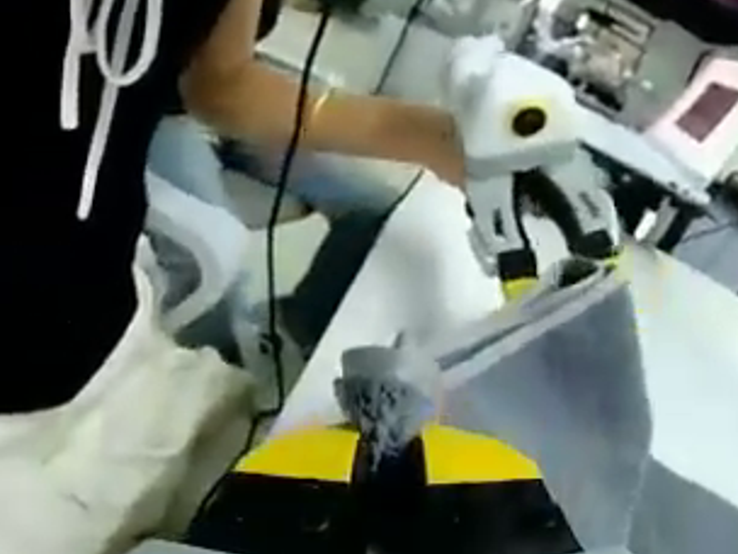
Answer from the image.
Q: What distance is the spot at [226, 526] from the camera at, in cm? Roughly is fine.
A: Roughly 7 centimeters
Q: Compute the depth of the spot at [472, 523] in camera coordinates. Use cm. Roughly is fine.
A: Roughly 8 centimeters
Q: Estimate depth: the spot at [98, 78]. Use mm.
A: Roughly 209 millimeters
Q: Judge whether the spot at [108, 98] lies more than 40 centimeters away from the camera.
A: No
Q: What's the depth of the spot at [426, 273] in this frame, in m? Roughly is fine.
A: Roughly 0.41 meters
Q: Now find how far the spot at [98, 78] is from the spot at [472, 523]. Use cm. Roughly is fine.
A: Roughly 24 centimeters
